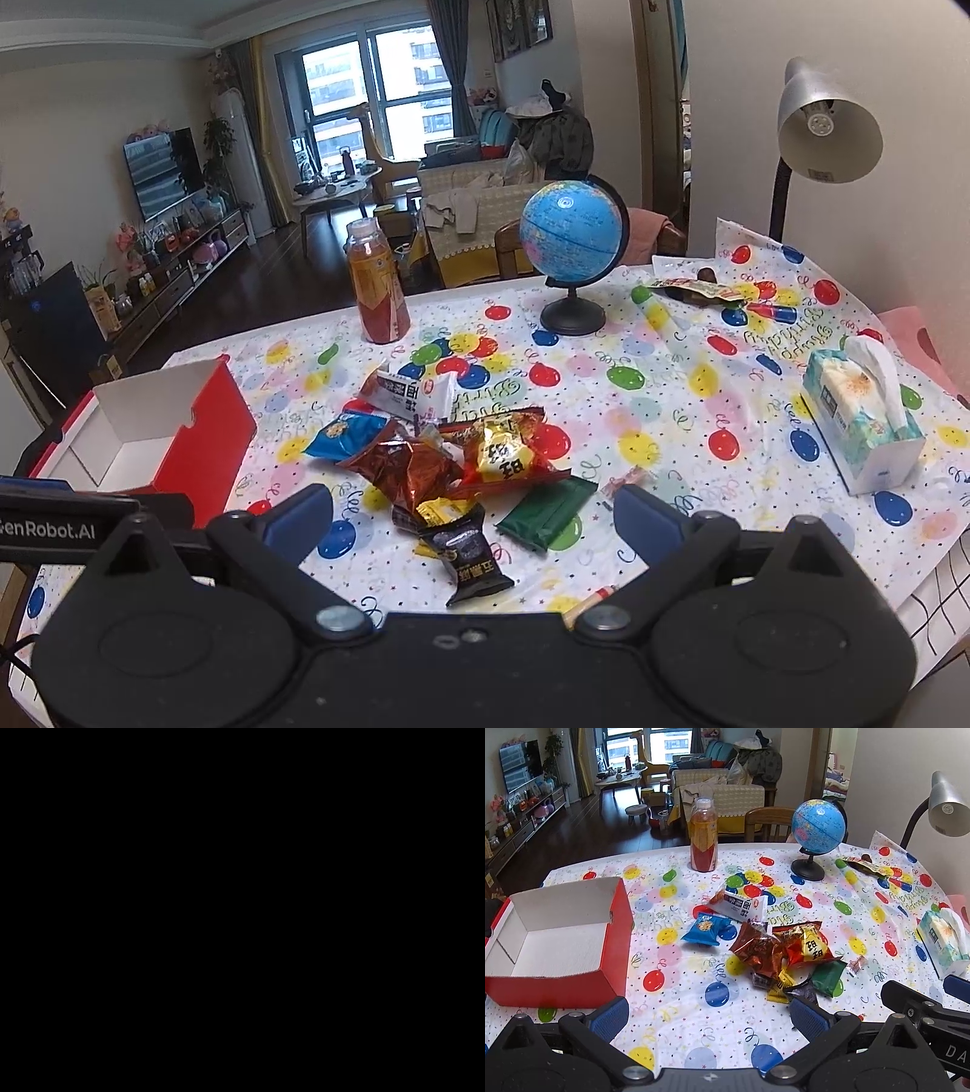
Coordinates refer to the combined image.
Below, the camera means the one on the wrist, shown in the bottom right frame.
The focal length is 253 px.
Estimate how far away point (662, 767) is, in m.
3.717
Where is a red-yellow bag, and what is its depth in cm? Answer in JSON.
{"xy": [808, 946], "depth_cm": 38.9}
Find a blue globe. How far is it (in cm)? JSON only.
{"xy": [817, 834], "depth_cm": 50.2}
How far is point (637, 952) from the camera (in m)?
0.448
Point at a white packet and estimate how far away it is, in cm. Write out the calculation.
Pixel: (739, 906)
Edges: (709, 901), (767, 911)
Span in pixels = √((767 - 709)² + (911 - 901)²) = 59 px
Real span ≈ 11.7 cm
Depth = focal length · real span / span in pixels = 253 · 11.7 / 59 = 50.2 cm
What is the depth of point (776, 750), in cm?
167.5
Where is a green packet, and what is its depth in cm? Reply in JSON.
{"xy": [828, 979], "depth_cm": 39.5}
